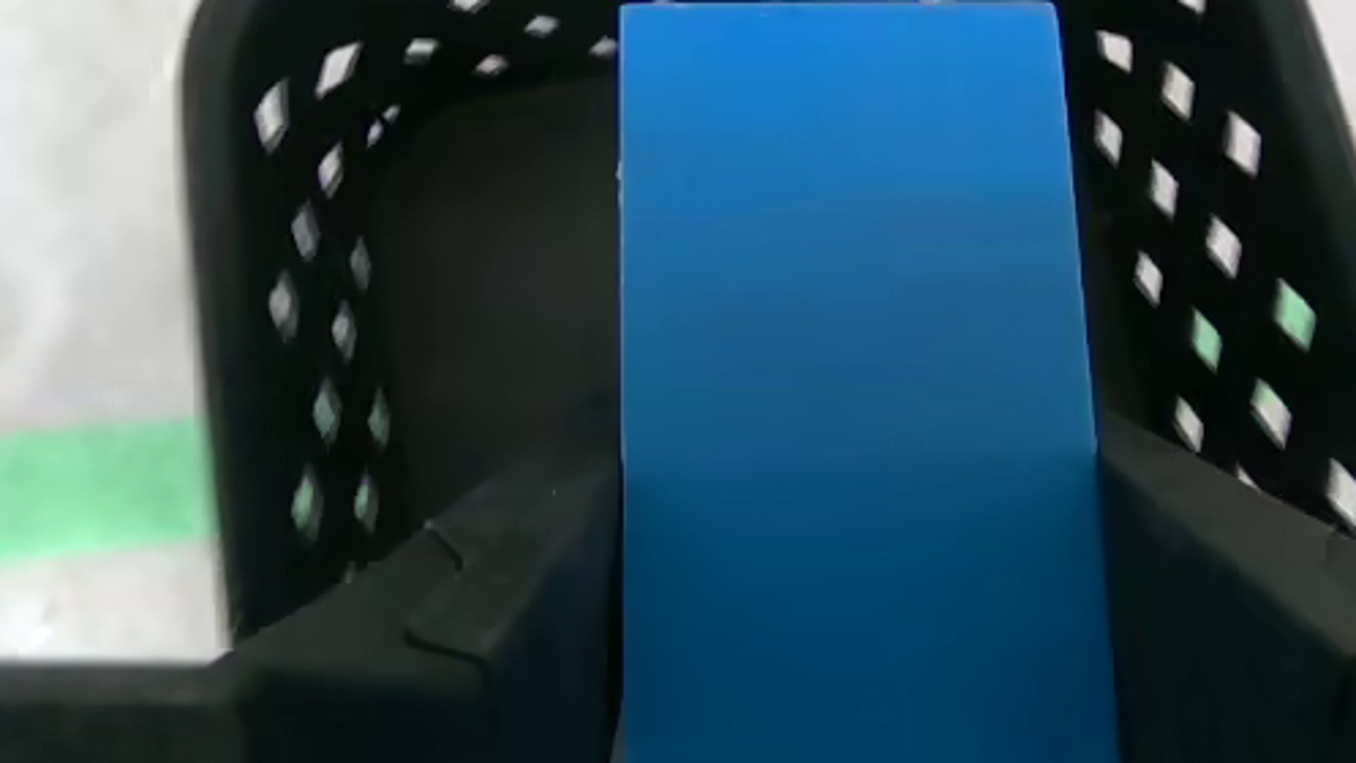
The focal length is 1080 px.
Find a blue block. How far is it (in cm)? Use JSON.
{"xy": [869, 698], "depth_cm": 8.5}
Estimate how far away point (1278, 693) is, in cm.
6.4
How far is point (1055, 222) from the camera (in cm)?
9.3
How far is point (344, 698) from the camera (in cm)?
4.1
